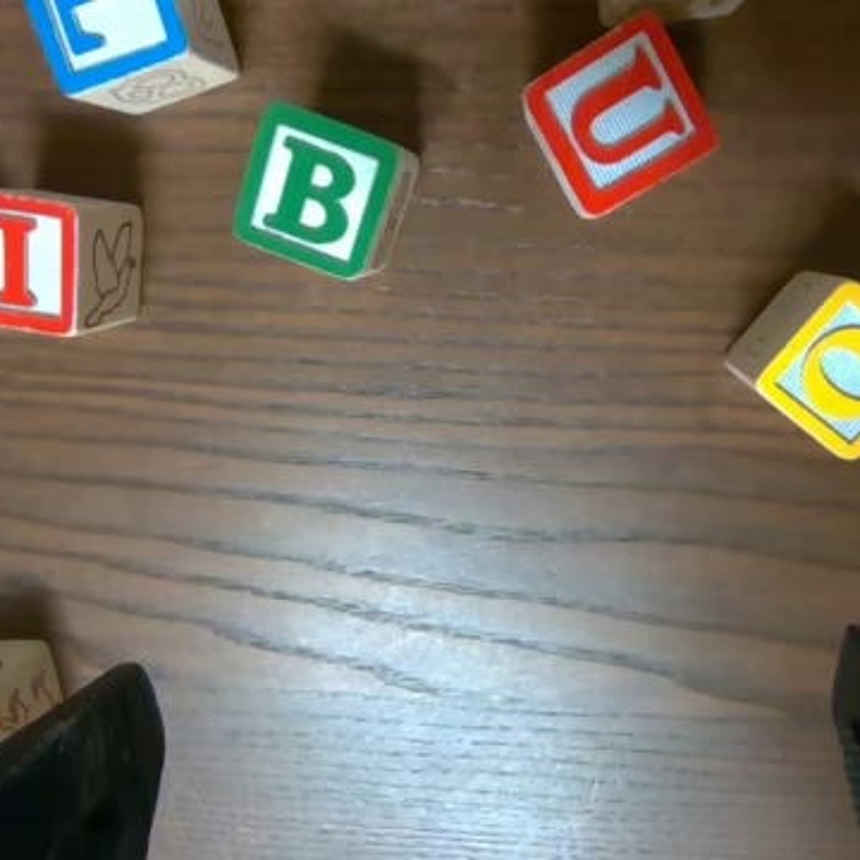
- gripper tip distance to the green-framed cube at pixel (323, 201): 11 cm
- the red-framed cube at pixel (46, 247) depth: 17 cm
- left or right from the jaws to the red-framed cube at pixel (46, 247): Left
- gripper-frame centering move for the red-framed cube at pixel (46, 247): 9 cm left, then 4 cm up
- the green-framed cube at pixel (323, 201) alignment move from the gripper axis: 3 cm left, then 5 cm up
